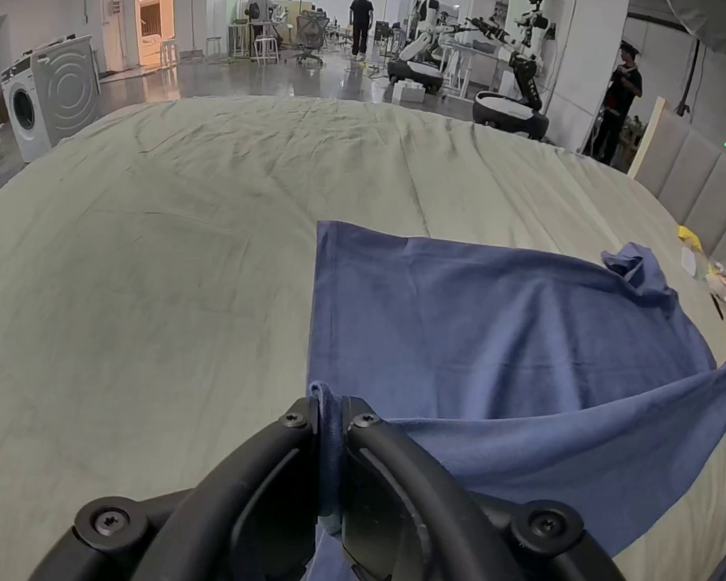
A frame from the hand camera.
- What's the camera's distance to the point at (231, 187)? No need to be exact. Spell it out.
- Thirty-six centimetres
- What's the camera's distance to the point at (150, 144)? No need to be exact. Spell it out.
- Forty-four centimetres
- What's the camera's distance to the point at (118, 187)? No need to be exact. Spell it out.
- Thirty-three centimetres
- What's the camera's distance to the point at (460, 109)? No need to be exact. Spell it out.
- Two hundred ninety-two centimetres
